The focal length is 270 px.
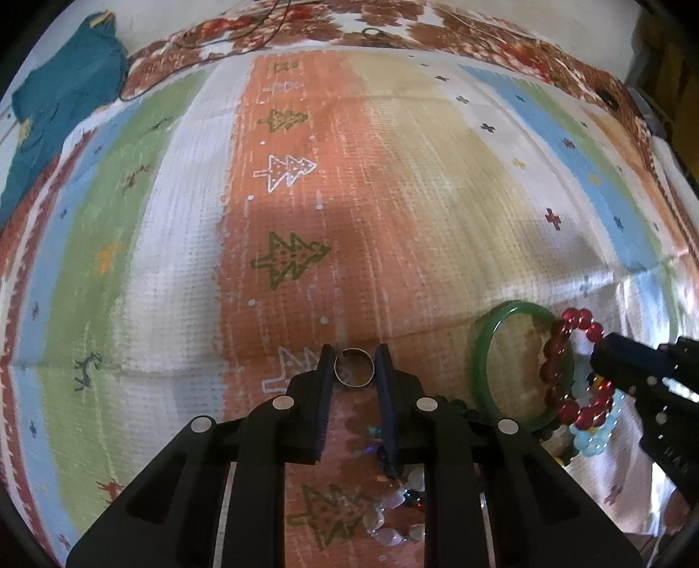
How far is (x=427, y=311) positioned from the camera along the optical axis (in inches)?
5.16

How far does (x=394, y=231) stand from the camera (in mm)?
149

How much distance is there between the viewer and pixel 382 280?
0.137 m

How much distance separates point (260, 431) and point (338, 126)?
0.687 feet

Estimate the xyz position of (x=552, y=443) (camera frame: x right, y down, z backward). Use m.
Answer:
(0.114, 0.089, -0.103)

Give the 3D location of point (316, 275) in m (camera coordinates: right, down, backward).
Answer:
(-0.019, -0.007, -0.136)

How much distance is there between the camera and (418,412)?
2.76 inches

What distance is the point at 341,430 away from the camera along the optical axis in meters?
0.108

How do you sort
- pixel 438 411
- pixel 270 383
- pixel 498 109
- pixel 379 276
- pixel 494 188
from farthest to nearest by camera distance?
pixel 498 109 → pixel 494 188 → pixel 379 276 → pixel 270 383 → pixel 438 411

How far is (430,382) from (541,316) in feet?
0.263

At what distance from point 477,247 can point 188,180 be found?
201mm

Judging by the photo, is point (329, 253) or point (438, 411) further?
point (329, 253)

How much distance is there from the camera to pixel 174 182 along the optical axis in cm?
15.6

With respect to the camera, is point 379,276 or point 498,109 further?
point 498,109

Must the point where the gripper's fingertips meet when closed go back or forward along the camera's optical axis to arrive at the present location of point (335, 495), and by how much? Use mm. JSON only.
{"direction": "back", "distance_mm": 36}

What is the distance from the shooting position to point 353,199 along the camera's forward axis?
0.157 m

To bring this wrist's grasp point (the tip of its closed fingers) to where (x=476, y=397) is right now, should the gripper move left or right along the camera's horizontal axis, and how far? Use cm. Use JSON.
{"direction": "right", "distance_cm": 6.1}

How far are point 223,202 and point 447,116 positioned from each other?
8.27 inches

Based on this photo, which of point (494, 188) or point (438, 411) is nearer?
point (438, 411)

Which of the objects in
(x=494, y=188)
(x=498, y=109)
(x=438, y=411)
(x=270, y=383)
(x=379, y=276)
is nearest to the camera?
(x=438, y=411)

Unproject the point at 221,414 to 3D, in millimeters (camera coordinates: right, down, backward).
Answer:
(-62, 59, -104)

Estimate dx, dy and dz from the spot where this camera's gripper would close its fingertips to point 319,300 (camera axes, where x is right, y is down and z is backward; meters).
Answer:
(-0.017, -0.029, 0.000)

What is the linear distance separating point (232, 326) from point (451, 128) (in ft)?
0.755

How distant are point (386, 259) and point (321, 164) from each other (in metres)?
0.083

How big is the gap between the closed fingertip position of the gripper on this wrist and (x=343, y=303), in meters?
0.028

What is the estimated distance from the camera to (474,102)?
0.228 meters

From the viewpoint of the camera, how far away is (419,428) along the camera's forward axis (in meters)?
0.068
